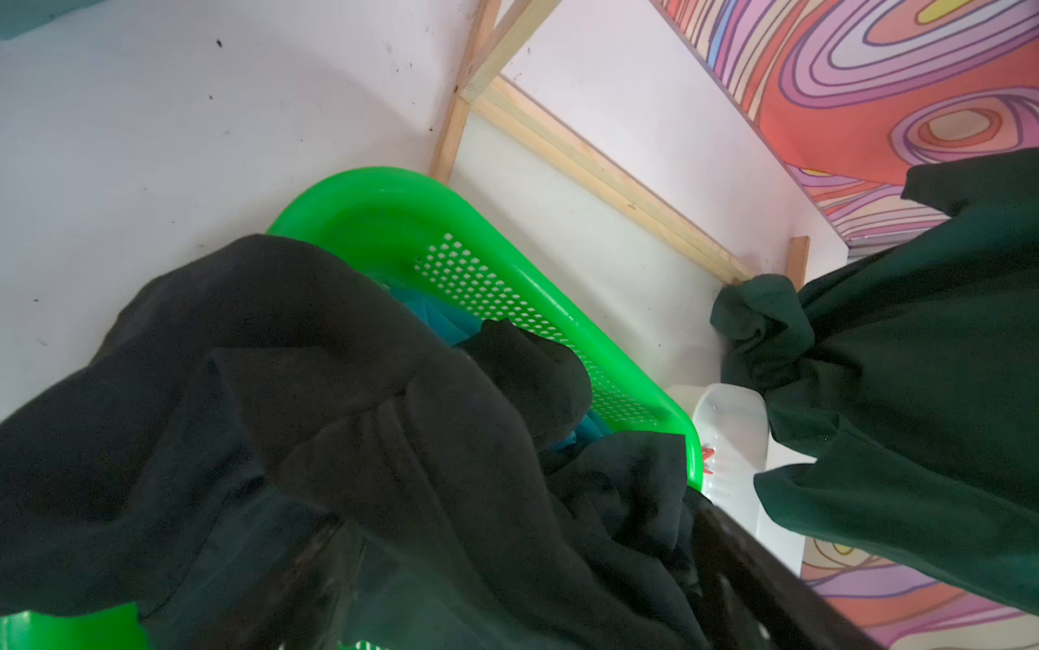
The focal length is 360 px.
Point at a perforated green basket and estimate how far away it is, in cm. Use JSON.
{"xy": [398, 226], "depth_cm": 21.8}
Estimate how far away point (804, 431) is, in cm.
40.5
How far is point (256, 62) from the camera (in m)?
0.233
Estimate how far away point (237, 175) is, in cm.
22.9
